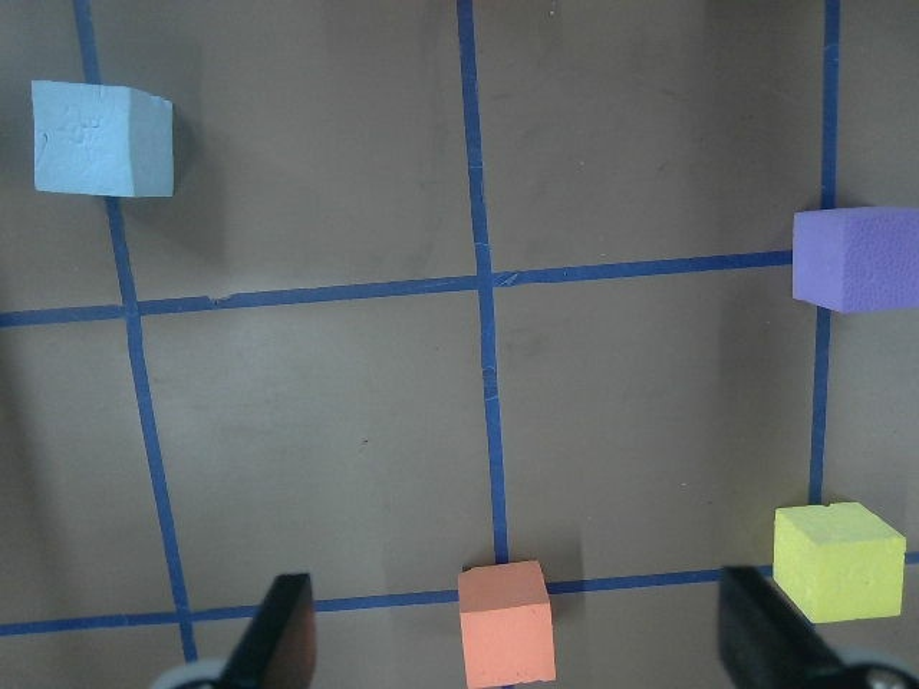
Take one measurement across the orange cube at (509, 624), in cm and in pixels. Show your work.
Real size ≈ 5.8 cm
Opposite edges: (462, 629), (549, 620)
Size in the image = √((549 - 462)² + (629 - 620)²) = 87 px
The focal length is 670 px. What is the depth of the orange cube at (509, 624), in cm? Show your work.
Distance from the camera = focal length × real size / size in the image = 670 × 5.8 / 87 = 44.7 cm
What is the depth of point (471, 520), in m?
0.493
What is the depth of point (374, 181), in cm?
44.3
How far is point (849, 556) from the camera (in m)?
0.439
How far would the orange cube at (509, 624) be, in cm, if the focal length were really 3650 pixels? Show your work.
Distance from the camera = focal length × real size / size in the image = 3650 × 5.8 / 87 = 243.3 cm
